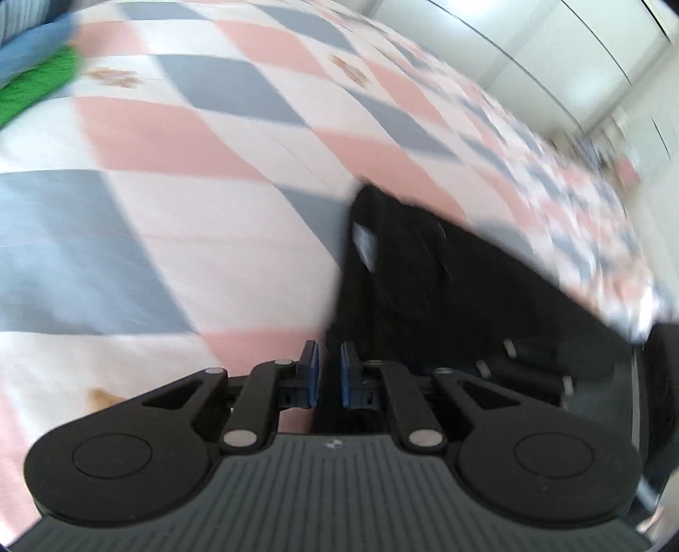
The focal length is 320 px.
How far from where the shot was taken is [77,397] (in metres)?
0.104

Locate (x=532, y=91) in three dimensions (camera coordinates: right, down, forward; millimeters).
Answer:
(1258, -1150, 1473)

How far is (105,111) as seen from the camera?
0.204m

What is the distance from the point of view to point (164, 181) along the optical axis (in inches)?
7.68

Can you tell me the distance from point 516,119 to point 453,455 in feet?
4.172

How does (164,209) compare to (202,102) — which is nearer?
(164,209)

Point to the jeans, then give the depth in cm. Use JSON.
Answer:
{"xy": [424, 276], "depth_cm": 25.3}

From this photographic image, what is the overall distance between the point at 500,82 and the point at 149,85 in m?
2.004

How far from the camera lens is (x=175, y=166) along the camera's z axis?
208 mm

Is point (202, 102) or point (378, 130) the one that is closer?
point (202, 102)

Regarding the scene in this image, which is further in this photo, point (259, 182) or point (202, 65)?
point (202, 65)

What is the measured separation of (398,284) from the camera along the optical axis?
0.770ft

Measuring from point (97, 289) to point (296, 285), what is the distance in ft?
0.411

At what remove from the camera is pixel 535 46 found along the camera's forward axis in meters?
1.250

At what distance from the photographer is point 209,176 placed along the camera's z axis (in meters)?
0.218

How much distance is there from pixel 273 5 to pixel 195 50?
0.265 meters

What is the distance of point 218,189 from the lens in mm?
216

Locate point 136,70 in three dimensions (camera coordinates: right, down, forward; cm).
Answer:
(-22.5, -22.9, 25.3)
